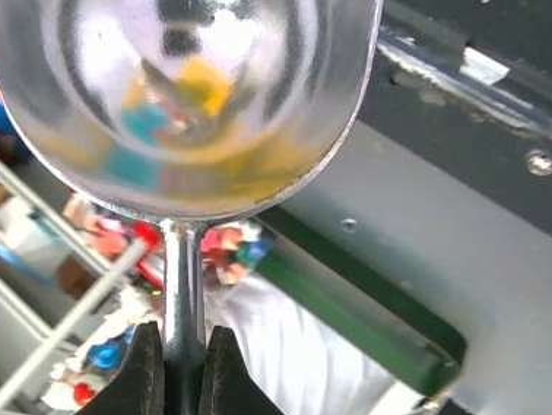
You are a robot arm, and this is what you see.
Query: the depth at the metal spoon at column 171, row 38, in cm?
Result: About 10 cm from the camera.
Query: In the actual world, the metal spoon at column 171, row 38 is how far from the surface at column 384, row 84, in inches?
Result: It's about 6 in.
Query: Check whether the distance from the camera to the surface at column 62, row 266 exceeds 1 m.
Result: Yes
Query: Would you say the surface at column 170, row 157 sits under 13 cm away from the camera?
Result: Yes
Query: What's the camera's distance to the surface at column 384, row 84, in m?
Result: About 0.25 m from the camera.
